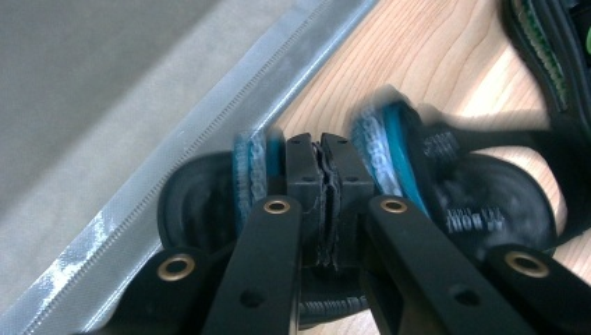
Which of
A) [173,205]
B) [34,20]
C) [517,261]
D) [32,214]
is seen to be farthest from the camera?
[34,20]

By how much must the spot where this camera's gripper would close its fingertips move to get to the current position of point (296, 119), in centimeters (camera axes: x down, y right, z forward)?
(-2.5, -0.4, 7.6)

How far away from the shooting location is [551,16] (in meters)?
0.176

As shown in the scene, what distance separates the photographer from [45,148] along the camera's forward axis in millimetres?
171

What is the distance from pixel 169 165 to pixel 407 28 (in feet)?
0.575

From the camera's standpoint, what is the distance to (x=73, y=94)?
0.178 metres

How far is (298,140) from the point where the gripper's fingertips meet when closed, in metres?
0.020

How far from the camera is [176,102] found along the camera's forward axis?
0.592 feet

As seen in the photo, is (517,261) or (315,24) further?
(315,24)

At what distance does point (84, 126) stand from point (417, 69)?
0.677 ft

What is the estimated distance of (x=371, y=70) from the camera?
0.633 feet

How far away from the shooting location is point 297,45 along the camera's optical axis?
192 mm

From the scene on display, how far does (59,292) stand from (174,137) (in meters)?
0.099

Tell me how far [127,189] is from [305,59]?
129mm

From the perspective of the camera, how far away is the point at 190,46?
7.44 inches

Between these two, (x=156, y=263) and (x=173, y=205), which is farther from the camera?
(x=173, y=205)

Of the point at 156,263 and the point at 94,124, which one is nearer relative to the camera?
the point at 156,263

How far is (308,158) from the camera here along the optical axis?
10.3 centimetres

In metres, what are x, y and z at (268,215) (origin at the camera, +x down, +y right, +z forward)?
(0.012, -0.007, 0.076)

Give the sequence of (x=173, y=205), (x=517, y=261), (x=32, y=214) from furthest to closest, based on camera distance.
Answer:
(x=32, y=214)
(x=173, y=205)
(x=517, y=261)

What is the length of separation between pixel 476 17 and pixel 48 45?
278 millimetres

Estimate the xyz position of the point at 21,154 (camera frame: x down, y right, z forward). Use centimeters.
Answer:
(-0.8, -15.5, 16.9)

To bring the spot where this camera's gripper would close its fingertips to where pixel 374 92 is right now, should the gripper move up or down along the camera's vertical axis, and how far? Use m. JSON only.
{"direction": "up", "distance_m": 0.042}

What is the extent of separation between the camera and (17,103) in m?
0.175

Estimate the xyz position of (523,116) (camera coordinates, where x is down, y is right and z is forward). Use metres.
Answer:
(-0.032, 0.145, 0.191)

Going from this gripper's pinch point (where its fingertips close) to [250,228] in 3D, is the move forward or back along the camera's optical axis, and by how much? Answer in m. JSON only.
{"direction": "back", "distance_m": 0.036}

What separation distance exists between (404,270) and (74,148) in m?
0.188
